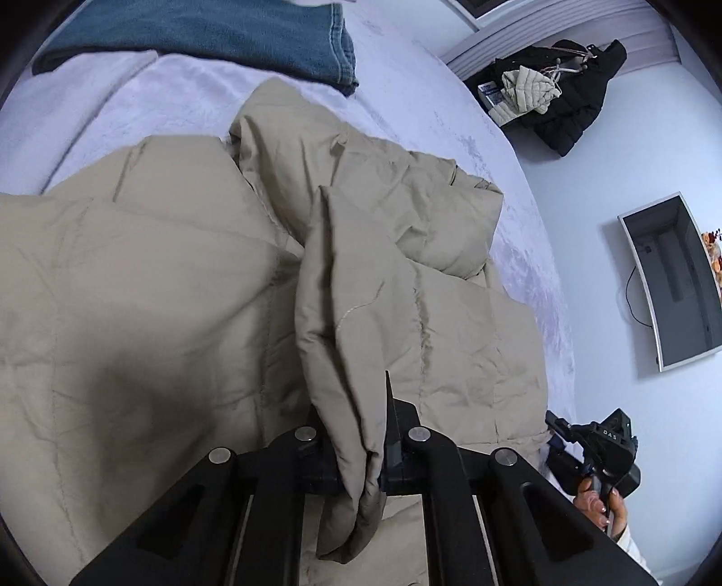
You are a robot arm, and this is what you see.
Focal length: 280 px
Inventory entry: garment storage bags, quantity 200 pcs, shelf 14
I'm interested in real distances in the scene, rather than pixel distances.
Based on this photo, what's the distance between pixel (415, 185) and pixel (414, 301)?

8.4 cm

Give me the range from the camera to the jacket at pixel (158, 280).

8.7 cm

What's the as-the-crow-flies distance from the bed at pixel (406, 94) to pixel (432, 152)?

16.8 cm

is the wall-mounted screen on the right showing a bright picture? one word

No

What is the distance between the camera and the bed at pixel (406, 94)?

40.1 cm

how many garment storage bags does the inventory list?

The inventory lists 200 pcs of garment storage bags.

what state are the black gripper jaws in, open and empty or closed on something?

They're closed on a fold of beige fabric.

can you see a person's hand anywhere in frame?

Yes, at the lower right.

